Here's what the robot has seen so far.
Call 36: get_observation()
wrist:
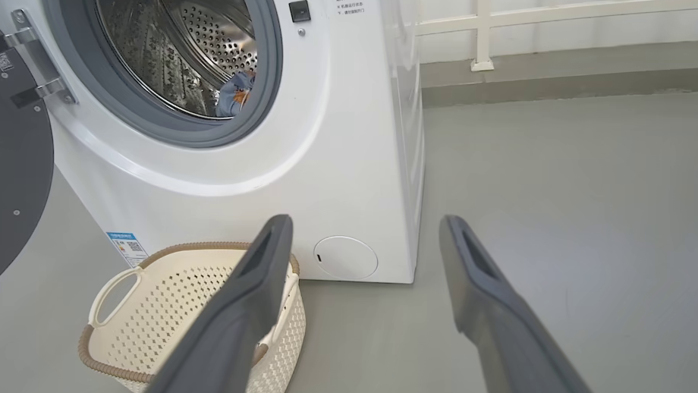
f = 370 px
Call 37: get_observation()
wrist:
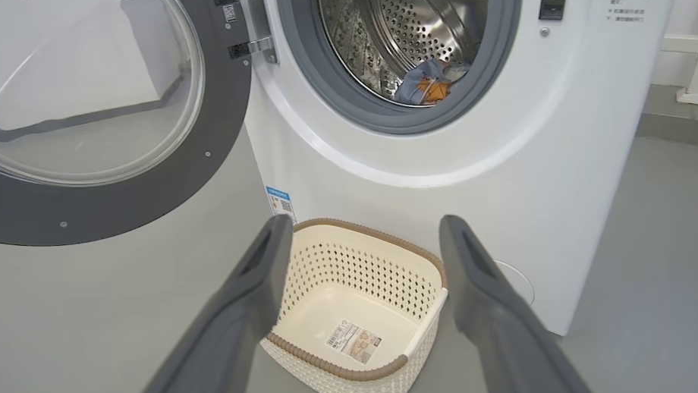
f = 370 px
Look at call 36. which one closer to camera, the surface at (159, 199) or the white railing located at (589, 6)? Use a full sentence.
Between the surface at (159, 199) and the white railing located at (589, 6), the one closer to the camera is the surface at (159, 199).
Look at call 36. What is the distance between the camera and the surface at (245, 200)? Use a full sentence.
Relative to the camera, the surface at (245, 200) sits at a depth of 56.9 centimetres.
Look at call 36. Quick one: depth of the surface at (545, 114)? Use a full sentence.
From where the picture was taken, the surface at (545, 114) is about 101.8 centimetres away.
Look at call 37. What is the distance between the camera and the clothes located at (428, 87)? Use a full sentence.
The clothes located at (428, 87) are at a depth of 60.1 centimetres.
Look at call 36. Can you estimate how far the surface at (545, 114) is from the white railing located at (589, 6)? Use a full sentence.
The distance of the white railing located at (589, 6) from the surface at (545, 114) is about 34.5 centimetres.
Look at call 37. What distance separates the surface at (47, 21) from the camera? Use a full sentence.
The distance from the camera to the surface at (47, 21) comes out to 34.7 centimetres.
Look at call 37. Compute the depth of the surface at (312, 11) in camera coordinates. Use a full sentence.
In camera coordinates, the surface at (312, 11) has a depth of 51.9 centimetres.
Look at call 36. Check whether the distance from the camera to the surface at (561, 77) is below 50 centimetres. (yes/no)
no
